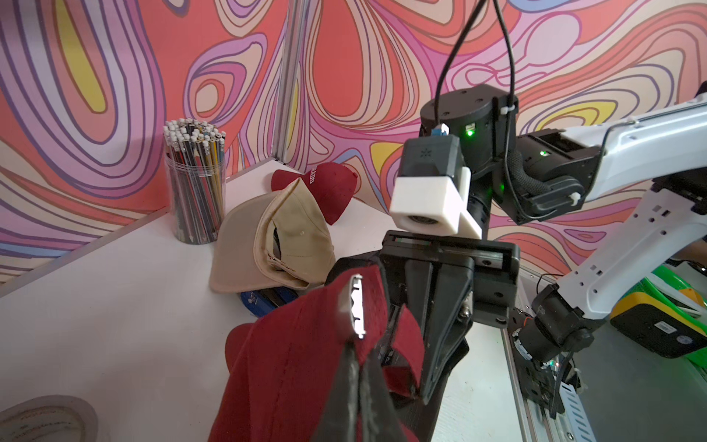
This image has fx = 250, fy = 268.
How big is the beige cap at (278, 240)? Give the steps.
Real size: about 21.2 cm
Opposite edges: (213, 260), (326, 226)
Size in the image = sqrt((326 - 213)^2 + (260 - 226)^2) = 118 px
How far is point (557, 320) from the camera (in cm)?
41.5
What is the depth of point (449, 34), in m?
0.564
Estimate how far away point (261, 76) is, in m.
0.643
